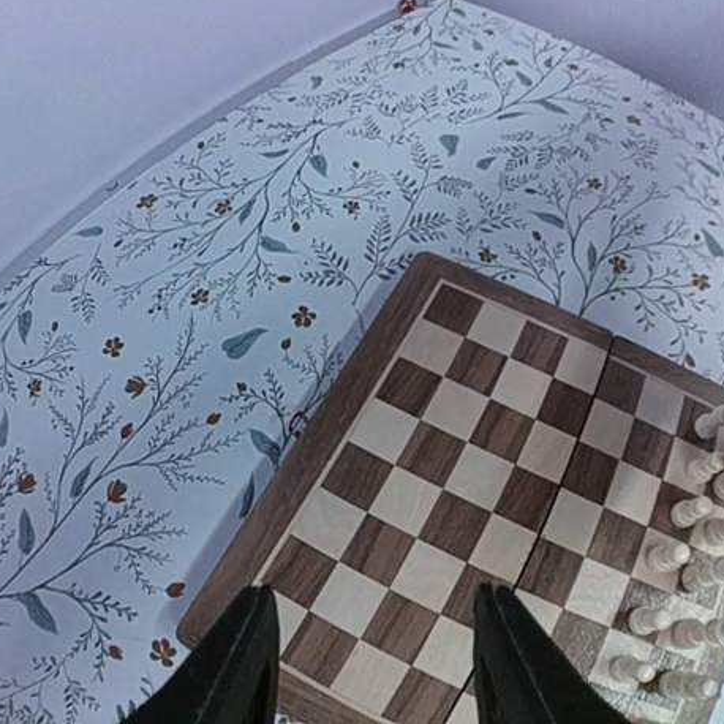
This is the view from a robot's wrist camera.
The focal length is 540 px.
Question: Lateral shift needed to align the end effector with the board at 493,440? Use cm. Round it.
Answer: 7 to the right

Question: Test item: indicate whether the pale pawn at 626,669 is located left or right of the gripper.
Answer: right

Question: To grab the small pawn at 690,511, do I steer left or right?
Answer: right

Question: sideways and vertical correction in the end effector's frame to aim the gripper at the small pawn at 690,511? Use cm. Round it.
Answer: 18 to the right / 11 down

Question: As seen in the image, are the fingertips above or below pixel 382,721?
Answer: above

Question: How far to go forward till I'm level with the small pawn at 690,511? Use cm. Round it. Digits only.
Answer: 13

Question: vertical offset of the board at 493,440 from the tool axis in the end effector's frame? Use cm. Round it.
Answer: 9 down

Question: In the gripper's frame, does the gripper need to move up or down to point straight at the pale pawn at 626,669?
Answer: down

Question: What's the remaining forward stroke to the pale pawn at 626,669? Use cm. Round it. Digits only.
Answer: 7

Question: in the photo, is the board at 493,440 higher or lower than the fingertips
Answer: higher

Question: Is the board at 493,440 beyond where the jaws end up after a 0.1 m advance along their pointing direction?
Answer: yes

